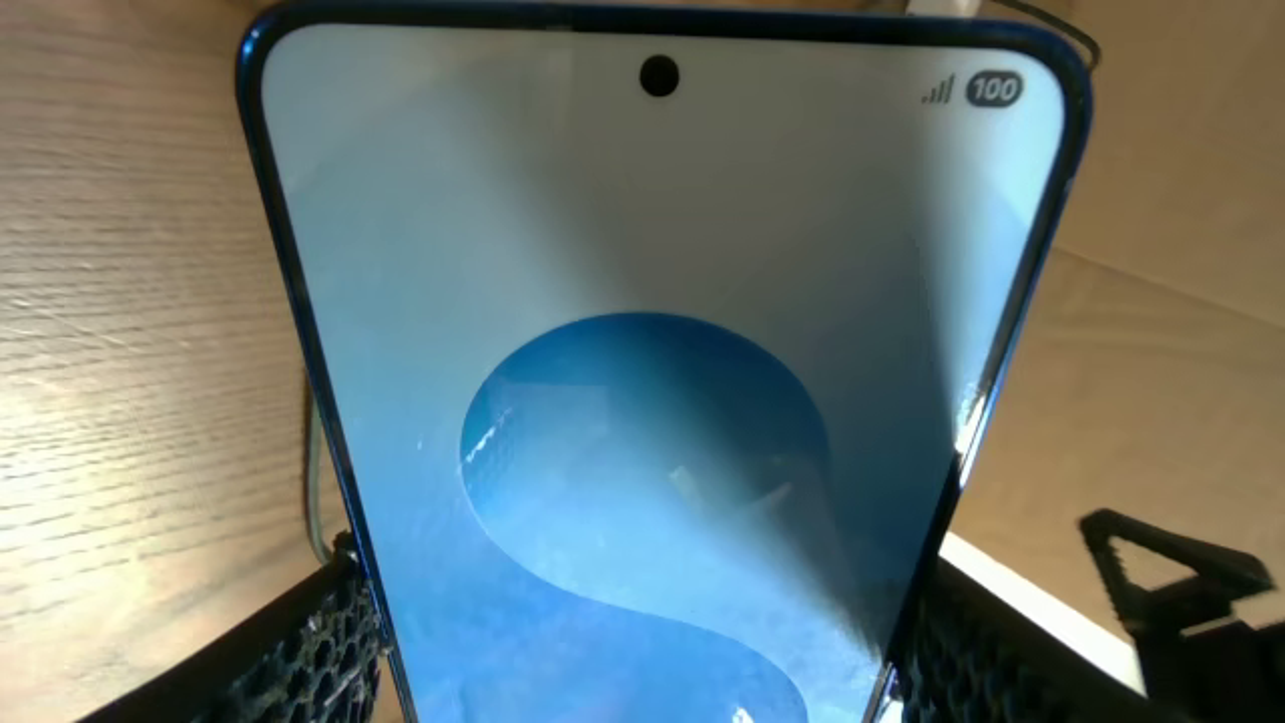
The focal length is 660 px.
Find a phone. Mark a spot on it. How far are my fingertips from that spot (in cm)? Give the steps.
Where the fingertips would meet: pixel (641, 593), depth ≈ 9.5 cm
Phone: pixel (663, 229), depth ≈ 6.1 cm
Forward = object depth - fingertip depth = 6.1 - 9.5 = -3.4 cm
Right of the fingertips ≈ 0.2 cm
Down from the fingertips ≈ -4.6 cm
Straight-line distance = √(forward² + right² + down²) = √((-3.4)² + 0.2² + (-4.6)²) = 5.7 cm
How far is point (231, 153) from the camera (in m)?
0.188
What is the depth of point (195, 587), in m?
0.246
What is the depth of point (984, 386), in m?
0.068
